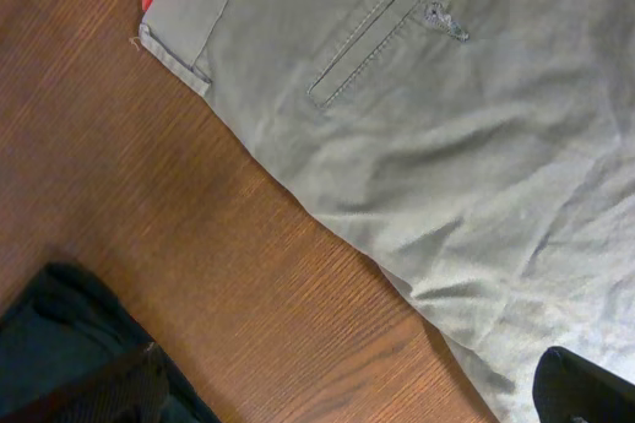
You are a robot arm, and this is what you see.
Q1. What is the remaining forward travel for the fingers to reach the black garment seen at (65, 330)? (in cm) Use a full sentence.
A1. The forward offset of the black garment seen at (65, 330) from the gripper's fingertips along the gripper's pointing direction is 13.5 centimetres.

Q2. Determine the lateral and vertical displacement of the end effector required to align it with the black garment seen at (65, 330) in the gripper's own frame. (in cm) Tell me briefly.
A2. Shift 19.1 centimetres left and 10.6 centimetres down.

